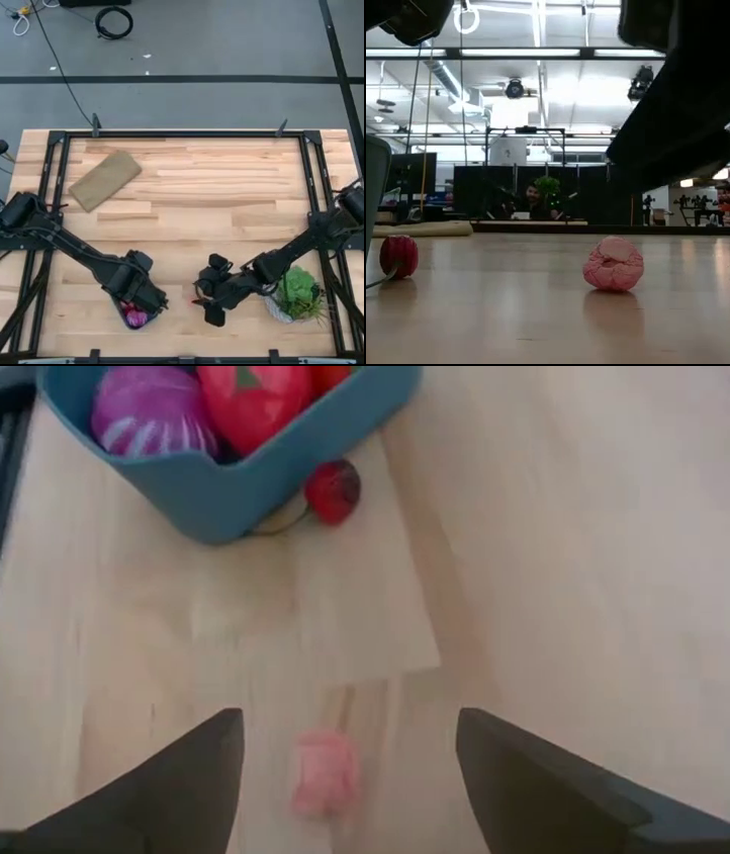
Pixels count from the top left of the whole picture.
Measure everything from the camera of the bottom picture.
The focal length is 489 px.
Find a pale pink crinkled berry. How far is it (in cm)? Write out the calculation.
Pixel: (326, 772)
Opposite edges: (322, 819), (332, 728)
Size in the image = √((332 − 322)² + (819 − 728)²) = 92 px
True size ≈ 2.9 cm
Distance from the camera = focal length × true size / size in the image = 489 × 2.9 / 92 = 15.4 cm
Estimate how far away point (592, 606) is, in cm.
16.4
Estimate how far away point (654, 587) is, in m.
0.162
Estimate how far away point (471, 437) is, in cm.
20.9
